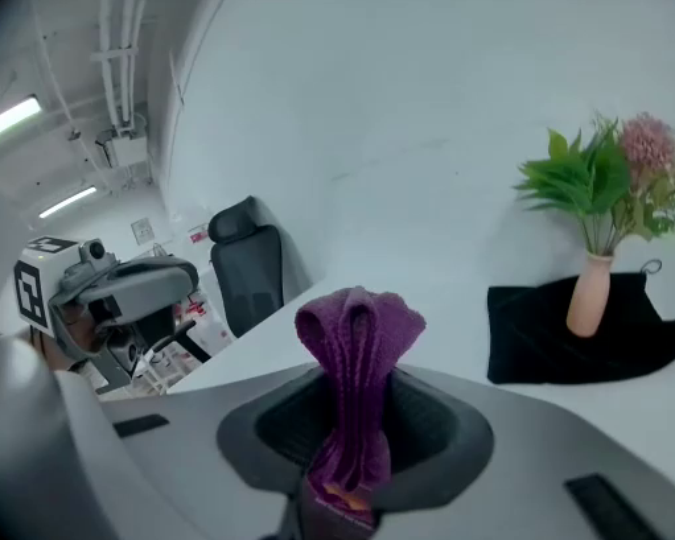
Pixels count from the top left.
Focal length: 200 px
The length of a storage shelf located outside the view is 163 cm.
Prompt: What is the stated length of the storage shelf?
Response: 163 cm.

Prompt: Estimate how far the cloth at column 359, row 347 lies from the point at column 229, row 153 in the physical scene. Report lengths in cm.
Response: 112.0 cm.

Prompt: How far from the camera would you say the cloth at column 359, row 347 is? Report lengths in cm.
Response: 8.4 cm.

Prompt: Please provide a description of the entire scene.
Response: A grey and black gripper holds a folded purple cloth in the foreground, above a white table beside a pale wall. On the right, a pinkish vase containing green leaves and a pink flower stands by a black cloth. On the left are a black office chair with a headrest and a device bearing black-and-white square markers, beneath a ceiling with lights and pipes.

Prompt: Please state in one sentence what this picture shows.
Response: The picture shows a gripper holding a bunched purple cloth above a white surface, with a vase of flowers on a black cloth to the right and a chair and robotic equipment to the left.

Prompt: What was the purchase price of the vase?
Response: The photo cannot show that.

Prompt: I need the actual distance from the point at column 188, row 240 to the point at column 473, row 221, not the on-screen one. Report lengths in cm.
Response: 171.1 cm.

